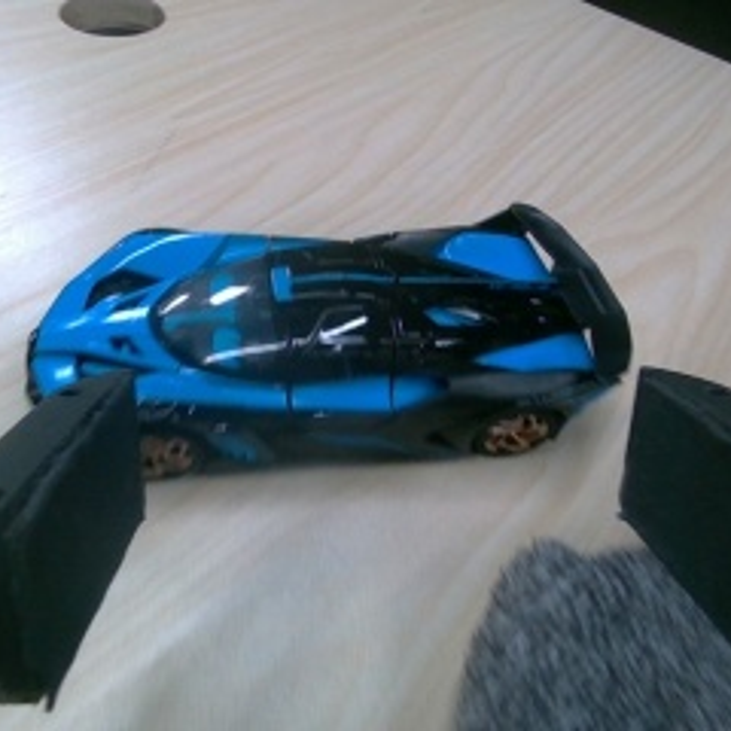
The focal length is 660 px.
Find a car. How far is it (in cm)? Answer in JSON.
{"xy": [421, 342], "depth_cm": 16.0}
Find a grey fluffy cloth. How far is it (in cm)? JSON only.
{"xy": [601, 656], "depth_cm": 14.5}
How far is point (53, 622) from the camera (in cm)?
7.1
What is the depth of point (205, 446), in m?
0.153
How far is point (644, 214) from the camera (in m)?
0.260
